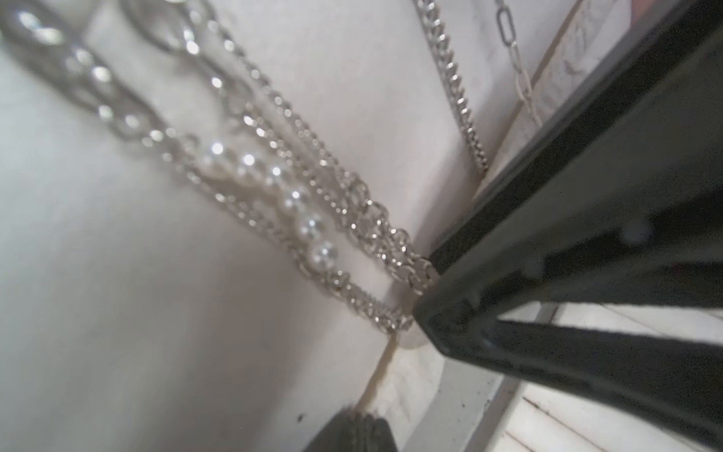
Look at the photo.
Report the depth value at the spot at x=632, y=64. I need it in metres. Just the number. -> 0.050
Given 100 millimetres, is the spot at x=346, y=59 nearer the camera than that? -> Yes.
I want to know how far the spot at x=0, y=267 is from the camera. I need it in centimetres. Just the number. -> 3.8
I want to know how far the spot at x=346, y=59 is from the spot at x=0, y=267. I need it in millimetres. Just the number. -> 58
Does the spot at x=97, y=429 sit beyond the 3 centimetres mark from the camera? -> Yes.
